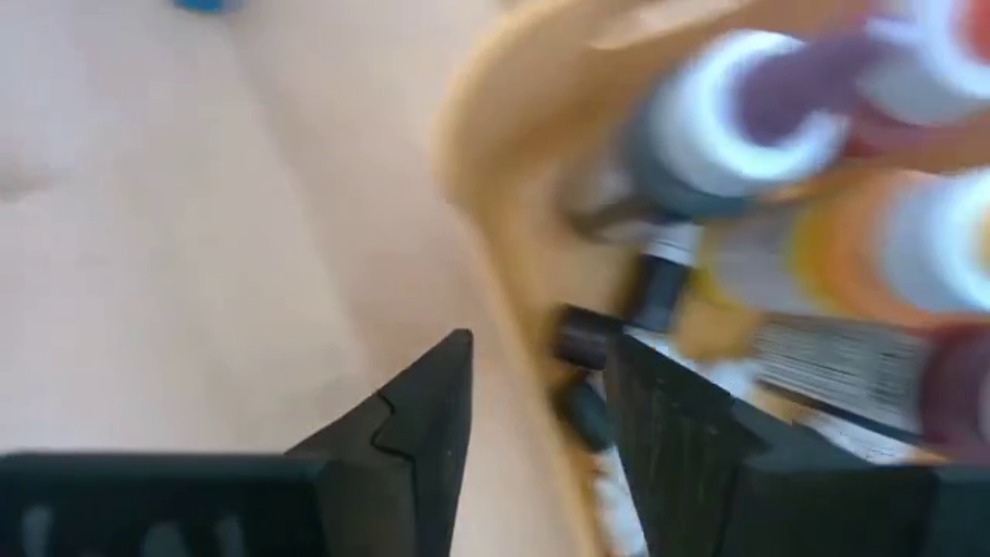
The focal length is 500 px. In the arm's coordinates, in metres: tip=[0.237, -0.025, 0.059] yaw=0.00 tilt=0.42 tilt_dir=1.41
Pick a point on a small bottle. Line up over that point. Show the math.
Small bottle: pixel (871, 252)
Going straight down, the gripper lands at: (509, 339)
Offset right in the picture ≈ 0.069 m
Offset up in the picture ≈ 0.024 m
Picture right, in the arm's axes = (cos(yaw), sin(yaw)) = (cos(0.00), sin(0.00)) = (1.000, 0.000)
Picture up, in the arm's axes = (-sin(yaw), cos(yaw)) = (0.000, 1.000)
Move = offset right * picture right + offset up * picture up = 0.069 * (1.000, 0.000) + 0.024 * (0.000, 1.000) = (0.069, 0.024) m
Target = tip + move = (0.237, -0.025) + (0.069, 0.024) = (0.306, -0.001) m
Distance to move = sqrt(0.069^2 + 0.024^2) = 0.073 m
Already lined up (within 0.02 m)? 0.073 >= 0.02, so no
